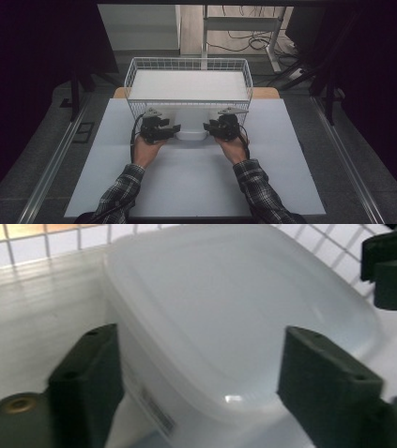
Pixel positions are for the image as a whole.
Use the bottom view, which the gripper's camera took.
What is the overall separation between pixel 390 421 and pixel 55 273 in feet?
0.708

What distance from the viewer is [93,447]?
2.95 inches

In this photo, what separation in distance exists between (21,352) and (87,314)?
4.8 centimetres

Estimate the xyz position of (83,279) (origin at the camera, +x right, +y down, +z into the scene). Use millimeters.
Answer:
(-83, -40, 222)

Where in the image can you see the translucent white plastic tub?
(236,319)

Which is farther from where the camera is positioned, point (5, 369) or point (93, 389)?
point (5, 369)

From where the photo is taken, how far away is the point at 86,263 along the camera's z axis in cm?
23.5

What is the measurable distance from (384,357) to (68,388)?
281 millimetres

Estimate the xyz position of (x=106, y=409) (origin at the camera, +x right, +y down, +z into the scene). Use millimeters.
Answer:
(-26, 21, 86)

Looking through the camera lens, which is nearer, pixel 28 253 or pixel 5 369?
pixel 5 369

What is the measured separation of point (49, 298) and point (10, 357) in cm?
5.2

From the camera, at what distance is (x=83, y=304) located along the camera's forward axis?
20.6 centimetres

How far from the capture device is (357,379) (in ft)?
0.260

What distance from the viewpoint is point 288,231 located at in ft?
1.324

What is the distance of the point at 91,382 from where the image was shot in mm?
75

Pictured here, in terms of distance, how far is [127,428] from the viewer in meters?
0.157

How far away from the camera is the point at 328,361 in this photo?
0.288 ft

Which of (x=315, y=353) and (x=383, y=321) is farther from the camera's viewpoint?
(x=383, y=321)
